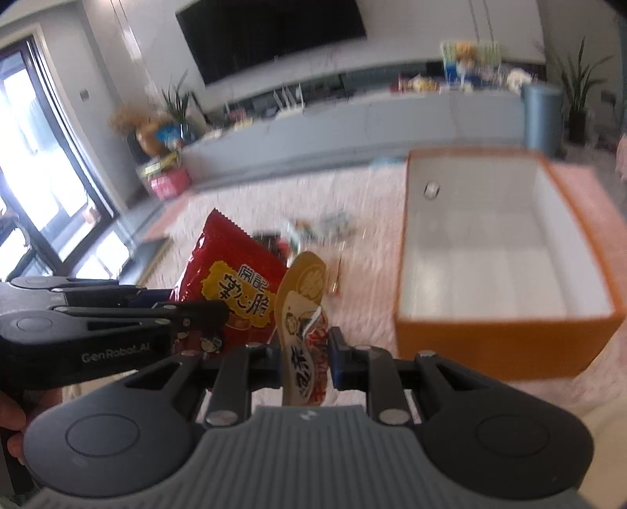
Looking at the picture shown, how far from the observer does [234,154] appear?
2031mm

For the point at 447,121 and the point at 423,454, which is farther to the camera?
the point at 447,121

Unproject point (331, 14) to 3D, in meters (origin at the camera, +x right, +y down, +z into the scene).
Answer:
(0.133, -1.494, 1.282)

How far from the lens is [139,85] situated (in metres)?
1.962

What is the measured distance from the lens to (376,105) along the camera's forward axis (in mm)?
1524

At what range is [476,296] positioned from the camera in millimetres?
330

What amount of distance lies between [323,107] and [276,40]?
575 millimetres

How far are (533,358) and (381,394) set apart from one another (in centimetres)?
24.6

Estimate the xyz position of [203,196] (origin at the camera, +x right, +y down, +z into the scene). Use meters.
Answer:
(-0.319, -0.206, 0.834)

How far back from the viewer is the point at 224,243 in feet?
0.638

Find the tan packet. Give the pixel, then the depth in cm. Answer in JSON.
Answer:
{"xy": [300, 313], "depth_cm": 12.8}

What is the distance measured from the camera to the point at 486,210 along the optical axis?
0.423 m

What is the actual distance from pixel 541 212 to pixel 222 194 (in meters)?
0.763

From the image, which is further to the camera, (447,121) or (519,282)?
(447,121)

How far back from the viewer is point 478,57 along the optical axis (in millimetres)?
1249

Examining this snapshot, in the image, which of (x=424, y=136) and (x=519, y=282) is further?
(x=424, y=136)

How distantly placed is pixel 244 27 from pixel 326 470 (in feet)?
7.082

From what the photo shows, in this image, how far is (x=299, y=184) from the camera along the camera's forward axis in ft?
2.265
